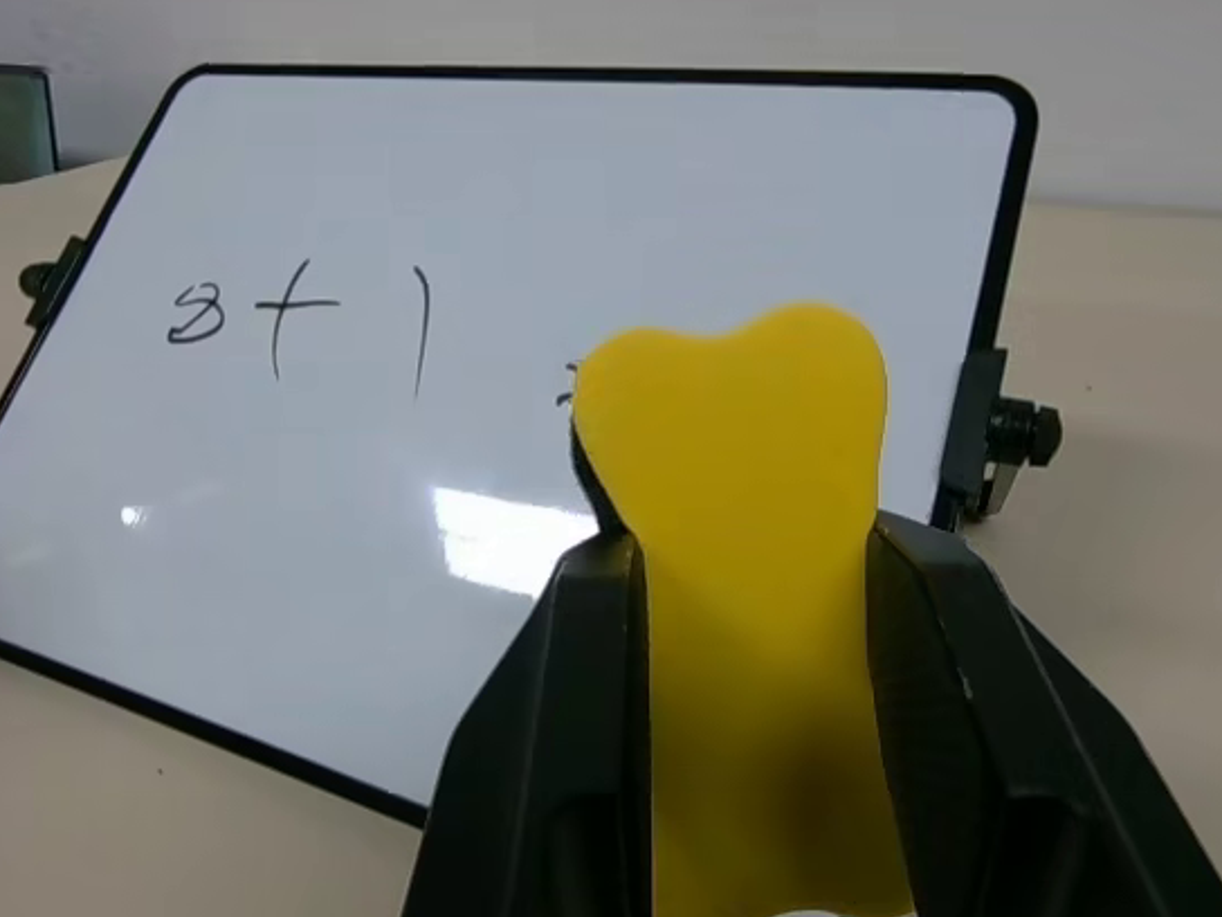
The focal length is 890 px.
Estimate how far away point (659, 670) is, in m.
0.094
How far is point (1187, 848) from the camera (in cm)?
6.1
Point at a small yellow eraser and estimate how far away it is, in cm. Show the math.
Pixel: (733, 446)
Edge pixels: (721, 336), (799, 909)
Size in the image = √((799 − 721)² + (909 − 336)²) = 578 px
Real size ≈ 6.2 cm
Distance = focal length × real size / size in the image = 890 × 6.2 / 578 = 9.5 cm
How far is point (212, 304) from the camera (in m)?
0.264
